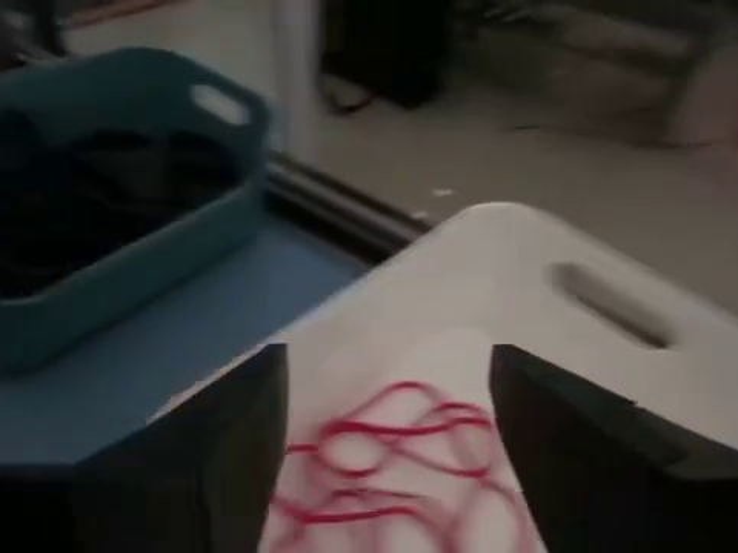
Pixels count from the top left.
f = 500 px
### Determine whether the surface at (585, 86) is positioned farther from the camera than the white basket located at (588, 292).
Yes

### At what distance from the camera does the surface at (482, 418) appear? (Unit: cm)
Somewhere near 24 centimeters.

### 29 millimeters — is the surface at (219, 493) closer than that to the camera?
No

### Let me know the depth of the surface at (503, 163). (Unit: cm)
About 202 centimeters.

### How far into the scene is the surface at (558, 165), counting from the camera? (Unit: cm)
The camera is 206 centimeters from the surface at (558, 165).

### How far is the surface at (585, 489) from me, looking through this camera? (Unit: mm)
Maybe 73 millimeters.

